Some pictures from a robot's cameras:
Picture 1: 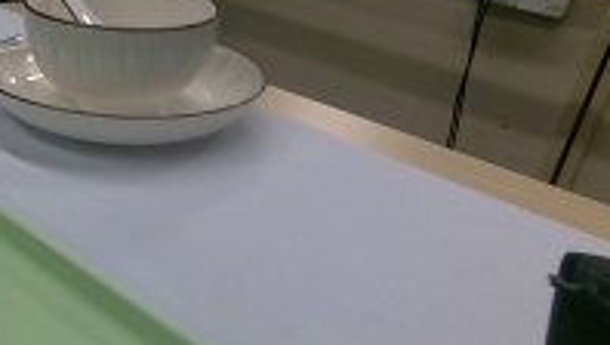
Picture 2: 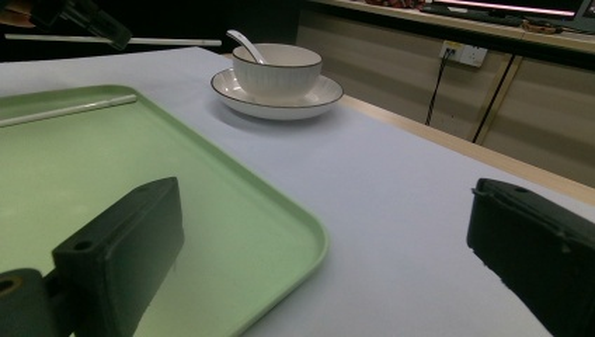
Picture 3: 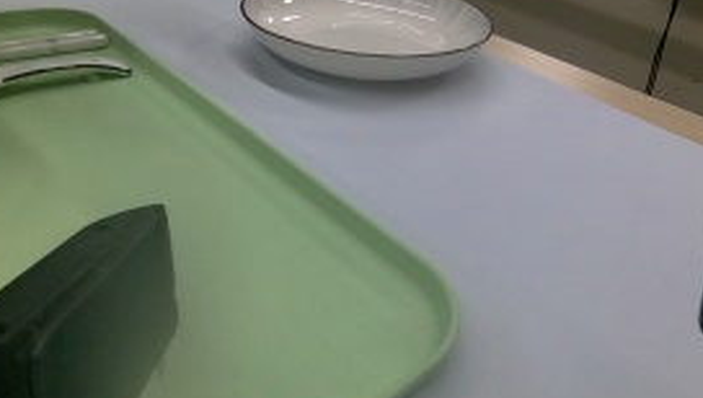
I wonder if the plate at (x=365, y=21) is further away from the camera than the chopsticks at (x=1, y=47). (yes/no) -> yes
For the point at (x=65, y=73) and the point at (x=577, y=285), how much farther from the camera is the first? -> 0.11m
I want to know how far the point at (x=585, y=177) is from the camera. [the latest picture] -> 0.30m
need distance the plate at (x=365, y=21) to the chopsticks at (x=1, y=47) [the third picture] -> 0.25m
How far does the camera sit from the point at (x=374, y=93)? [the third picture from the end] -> 1.65m
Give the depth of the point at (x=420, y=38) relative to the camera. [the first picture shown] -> 1.56m
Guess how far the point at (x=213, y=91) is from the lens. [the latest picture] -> 0.35m
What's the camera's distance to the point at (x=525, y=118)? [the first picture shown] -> 1.53m
